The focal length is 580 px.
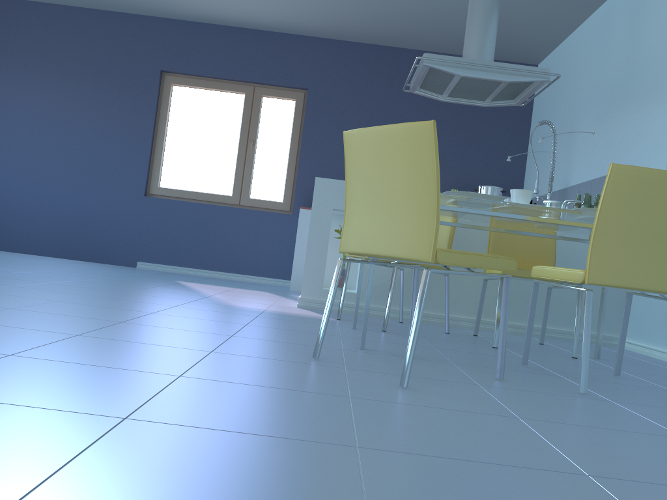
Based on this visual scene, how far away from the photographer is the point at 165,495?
69 cm

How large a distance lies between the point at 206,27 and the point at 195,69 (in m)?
0.44

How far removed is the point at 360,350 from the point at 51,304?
122 centimetres

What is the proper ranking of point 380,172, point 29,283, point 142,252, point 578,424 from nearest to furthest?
point 578,424 → point 380,172 → point 29,283 → point 142,252

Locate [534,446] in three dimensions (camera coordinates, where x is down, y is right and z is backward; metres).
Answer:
(0.37, 0.38, -1.10)

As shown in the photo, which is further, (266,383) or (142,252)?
(142,252)

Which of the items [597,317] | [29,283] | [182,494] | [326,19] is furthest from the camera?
[326,19]

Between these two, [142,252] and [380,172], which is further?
[142,252]

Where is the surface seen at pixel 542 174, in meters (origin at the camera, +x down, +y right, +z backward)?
(-0.68, 1.90, -5.25)

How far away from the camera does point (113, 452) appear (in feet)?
2.64

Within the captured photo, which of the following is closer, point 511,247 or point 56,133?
point 511,247

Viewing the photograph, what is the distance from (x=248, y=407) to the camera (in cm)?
112

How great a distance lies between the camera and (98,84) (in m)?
5.72

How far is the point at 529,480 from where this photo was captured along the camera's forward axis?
0.90m

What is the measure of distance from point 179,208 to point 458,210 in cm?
413

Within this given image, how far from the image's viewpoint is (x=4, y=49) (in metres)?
5.72

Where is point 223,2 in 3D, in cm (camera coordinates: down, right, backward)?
(-223, -99, -522)

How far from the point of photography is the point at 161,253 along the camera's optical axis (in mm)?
5693

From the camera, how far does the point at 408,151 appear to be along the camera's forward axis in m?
1.55

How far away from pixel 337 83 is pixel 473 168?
159 cm

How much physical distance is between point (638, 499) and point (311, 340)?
4.57 feet

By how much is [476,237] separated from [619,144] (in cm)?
126

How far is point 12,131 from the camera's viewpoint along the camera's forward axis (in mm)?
5705
